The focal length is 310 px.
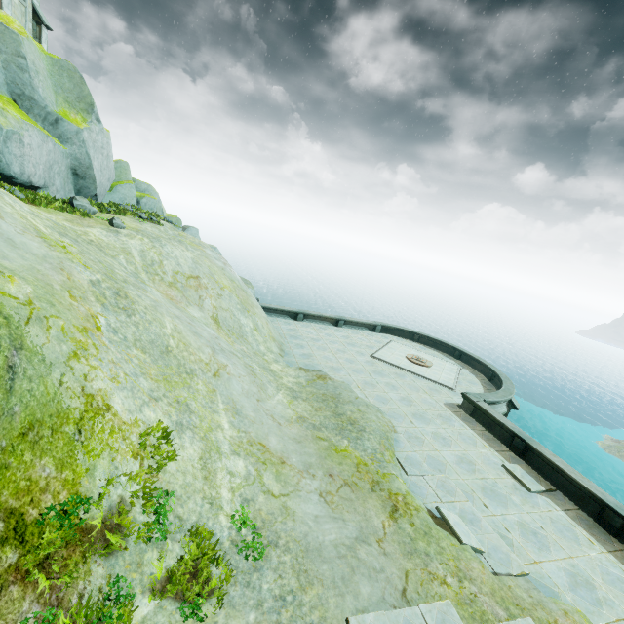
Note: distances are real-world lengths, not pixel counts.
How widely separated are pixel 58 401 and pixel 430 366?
70.2 feet

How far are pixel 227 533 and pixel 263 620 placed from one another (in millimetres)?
1670

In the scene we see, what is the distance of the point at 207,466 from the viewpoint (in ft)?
24.8

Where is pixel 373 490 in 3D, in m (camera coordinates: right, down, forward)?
(1.82, 5.26, 9.16)

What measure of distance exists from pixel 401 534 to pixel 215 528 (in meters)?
4.65

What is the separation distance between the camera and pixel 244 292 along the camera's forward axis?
19703 mm

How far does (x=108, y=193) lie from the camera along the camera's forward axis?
2011 cm

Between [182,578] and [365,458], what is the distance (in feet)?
21.1

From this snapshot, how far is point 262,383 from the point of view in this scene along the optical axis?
40.8 feet

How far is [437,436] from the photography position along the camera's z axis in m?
14.0

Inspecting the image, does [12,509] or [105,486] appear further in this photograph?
[105,486]

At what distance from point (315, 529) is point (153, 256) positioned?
12.4 m

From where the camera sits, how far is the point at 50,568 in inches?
188

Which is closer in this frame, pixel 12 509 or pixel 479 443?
pixel 12 509

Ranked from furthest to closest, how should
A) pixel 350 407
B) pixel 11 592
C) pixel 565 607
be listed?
1. pixel 350 407
2. pixel 565 607
3. pixel 11 592

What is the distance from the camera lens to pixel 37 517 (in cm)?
494

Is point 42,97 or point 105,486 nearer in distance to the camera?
point 105,486

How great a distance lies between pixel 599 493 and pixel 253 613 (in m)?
12.7

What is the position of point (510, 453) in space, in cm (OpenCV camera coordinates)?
(892, 638, 1402)

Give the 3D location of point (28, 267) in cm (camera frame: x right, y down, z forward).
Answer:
(-598, -94, 659)

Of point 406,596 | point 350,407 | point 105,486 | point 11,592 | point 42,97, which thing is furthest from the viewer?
point 42,97

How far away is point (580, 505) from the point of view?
1160 centimetres

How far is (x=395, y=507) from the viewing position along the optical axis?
28.8 feet
